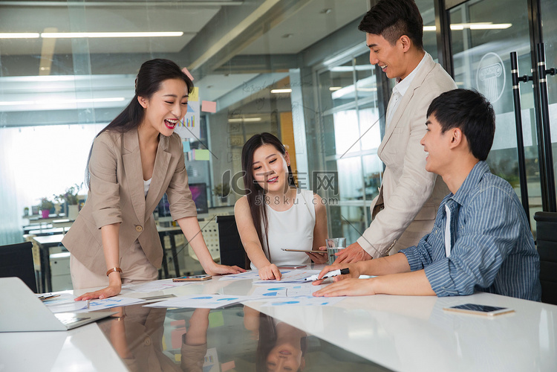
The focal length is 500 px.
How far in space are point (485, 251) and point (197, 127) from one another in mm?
2936

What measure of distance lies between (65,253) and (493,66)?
3134mm

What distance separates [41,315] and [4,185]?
2.78 meters

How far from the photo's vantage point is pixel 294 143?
160 inches

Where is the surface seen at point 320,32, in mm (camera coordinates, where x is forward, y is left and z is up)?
(4102, -343, 1252)

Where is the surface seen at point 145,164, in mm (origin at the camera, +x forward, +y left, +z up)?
(1841, 489, 80)

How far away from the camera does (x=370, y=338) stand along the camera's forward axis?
87cm

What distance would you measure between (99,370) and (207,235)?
10.2 feet

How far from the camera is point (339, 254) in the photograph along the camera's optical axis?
1589mm

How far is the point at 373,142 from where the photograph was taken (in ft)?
13.6

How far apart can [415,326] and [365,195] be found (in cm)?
330

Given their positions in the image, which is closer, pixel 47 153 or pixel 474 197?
pixel 474 197

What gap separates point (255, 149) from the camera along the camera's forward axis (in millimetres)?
2168

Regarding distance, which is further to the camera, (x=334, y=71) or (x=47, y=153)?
(x=334, y=71)

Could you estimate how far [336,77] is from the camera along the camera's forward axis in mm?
4105

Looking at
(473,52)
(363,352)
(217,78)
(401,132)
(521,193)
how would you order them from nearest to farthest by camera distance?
(363,352) → (401,132) → (521,193) → (473,52) → (217,78)

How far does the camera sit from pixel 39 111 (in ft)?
11.4

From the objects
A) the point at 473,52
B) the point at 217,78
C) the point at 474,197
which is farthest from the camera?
the point at 217,78

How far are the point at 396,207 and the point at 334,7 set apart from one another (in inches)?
115

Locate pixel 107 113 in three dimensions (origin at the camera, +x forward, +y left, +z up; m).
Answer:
(3.62, 1.23, 0.52)

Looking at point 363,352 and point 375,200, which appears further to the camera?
point 375,200

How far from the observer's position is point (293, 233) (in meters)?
2.13

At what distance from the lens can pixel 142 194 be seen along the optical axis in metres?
1.79
